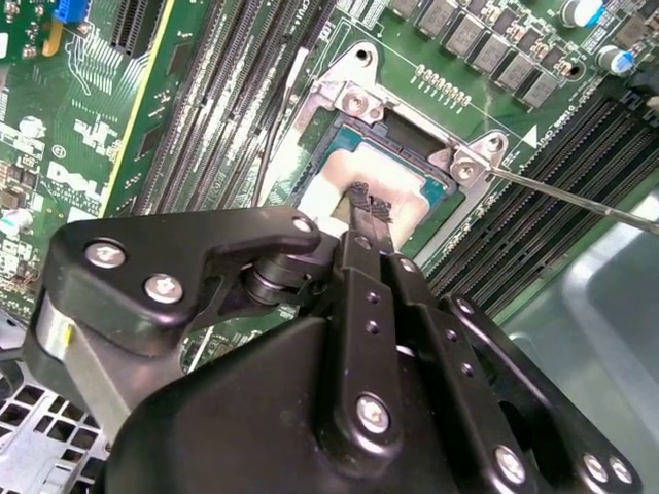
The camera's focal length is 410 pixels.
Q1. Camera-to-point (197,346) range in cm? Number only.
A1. 20.9

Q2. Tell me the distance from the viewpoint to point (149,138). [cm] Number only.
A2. 13.4

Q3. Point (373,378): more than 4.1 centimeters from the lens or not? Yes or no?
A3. Yes

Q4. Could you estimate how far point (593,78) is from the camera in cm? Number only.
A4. 13.3

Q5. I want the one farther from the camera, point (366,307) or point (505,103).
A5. point (505,103)

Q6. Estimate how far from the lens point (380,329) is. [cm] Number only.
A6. 8.3

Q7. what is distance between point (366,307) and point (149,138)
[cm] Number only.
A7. 9.5

